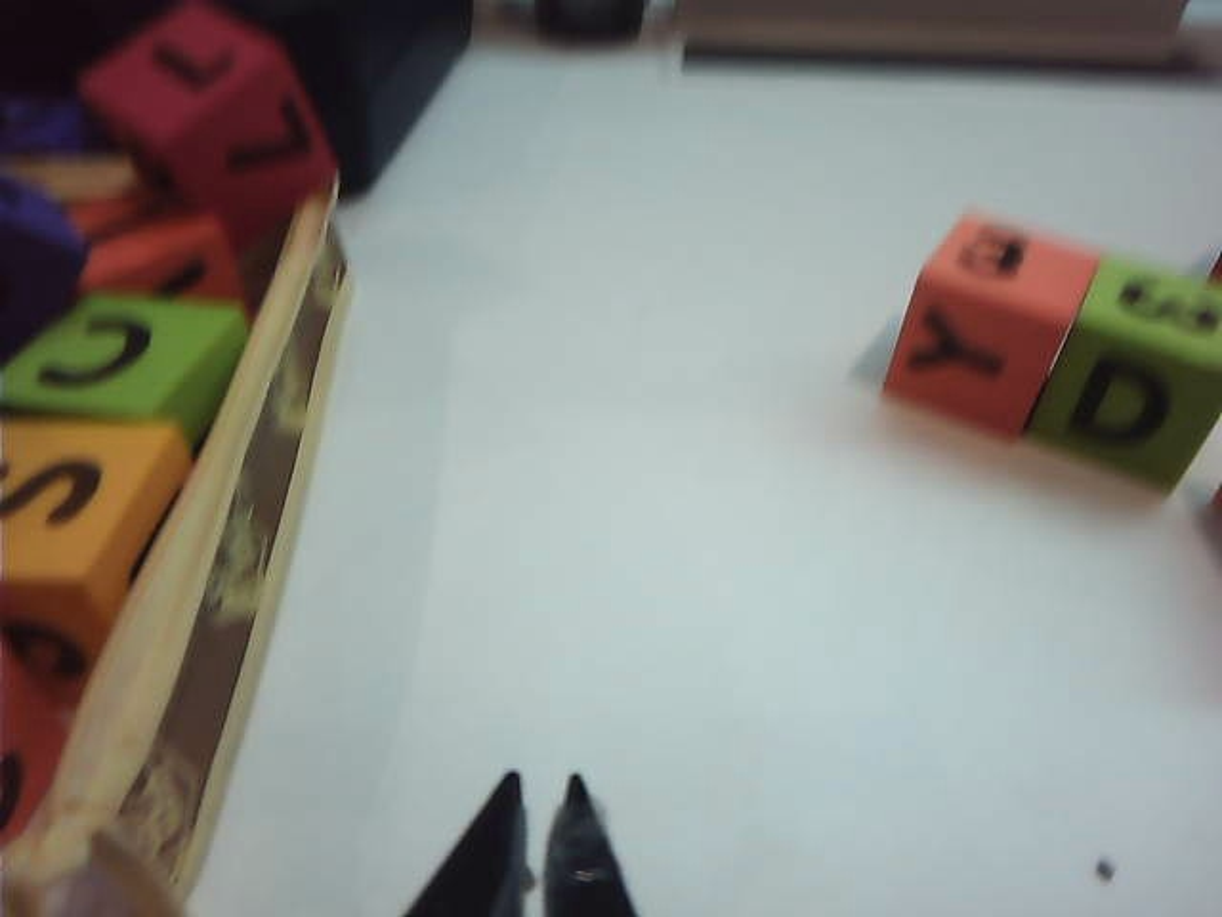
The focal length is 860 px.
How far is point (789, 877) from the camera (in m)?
0.20
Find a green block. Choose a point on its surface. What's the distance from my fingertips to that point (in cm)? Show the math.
Where the fingertips would meet: at (542, 808), depth ≈ 9.5 cm
Green block: at (125, 358), depth ≈ 24.0 cm
Forward = object depth − fingertip depth = 24.0 − 9.5 = 14.5 cm
Right of the fingertips ≈ -12.9 cm
Down from the fingertips ≈ -6.6 cm
Distance = √(forward² + right² + down²) = √(14.5² + (-12.9)² + (-6.6)²) = 20.5 cm
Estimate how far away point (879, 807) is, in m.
0.21
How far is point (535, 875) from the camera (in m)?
0.20
